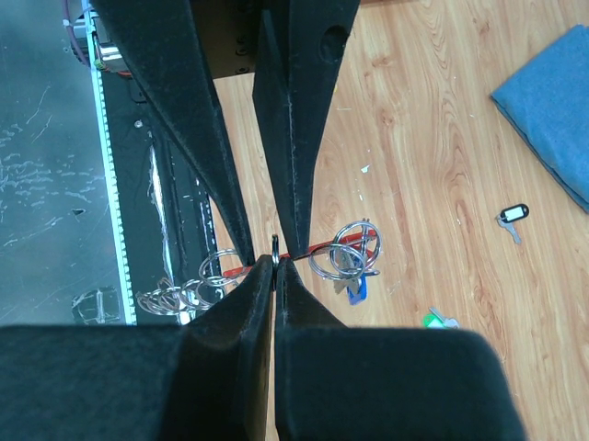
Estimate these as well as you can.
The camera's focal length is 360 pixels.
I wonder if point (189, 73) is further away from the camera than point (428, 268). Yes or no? no
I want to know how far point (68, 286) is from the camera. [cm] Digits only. 46.4
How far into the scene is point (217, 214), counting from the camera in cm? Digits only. 49.5
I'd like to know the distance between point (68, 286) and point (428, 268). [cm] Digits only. 49.3
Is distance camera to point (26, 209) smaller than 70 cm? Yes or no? yes
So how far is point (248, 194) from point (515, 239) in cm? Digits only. 40.6
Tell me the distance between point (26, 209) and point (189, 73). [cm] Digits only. 49.9
